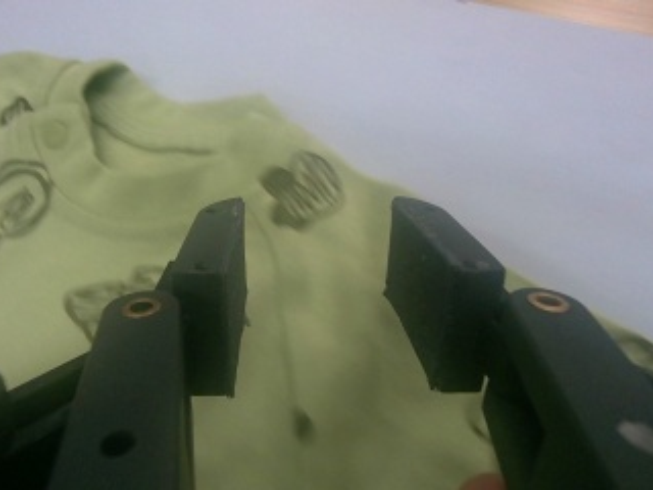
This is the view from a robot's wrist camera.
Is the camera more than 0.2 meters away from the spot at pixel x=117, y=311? nope
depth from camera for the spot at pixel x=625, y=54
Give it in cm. 18.1 centimeters
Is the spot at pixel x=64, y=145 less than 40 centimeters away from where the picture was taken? yep
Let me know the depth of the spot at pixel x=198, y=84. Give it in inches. 6.9 inches
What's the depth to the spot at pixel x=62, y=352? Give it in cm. 11.6 centimeters
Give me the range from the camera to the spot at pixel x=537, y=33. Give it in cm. 18.9 centimeters
